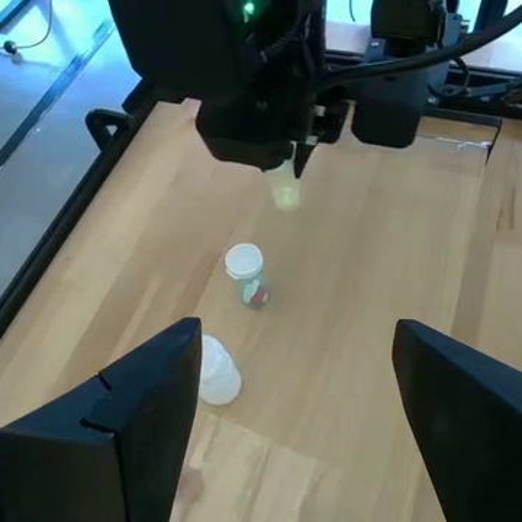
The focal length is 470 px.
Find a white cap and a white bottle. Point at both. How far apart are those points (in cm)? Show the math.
White cap: pixel (242, 258), depth ≈ 33.3 cm
White bottle: pixel (219, 377), depth ≈ 30.6 cm
Difference in the image plane ≈ 7.9 cm
Depth difference = 33.3 - 30.6 = 2.7 cm
Straight-line distance = √(difference in the image plane² + depth difference²) = √(7.9² + 2.7²) = 8.3 cm
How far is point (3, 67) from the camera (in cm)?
240.8
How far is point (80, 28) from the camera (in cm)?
251.4
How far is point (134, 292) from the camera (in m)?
0.578
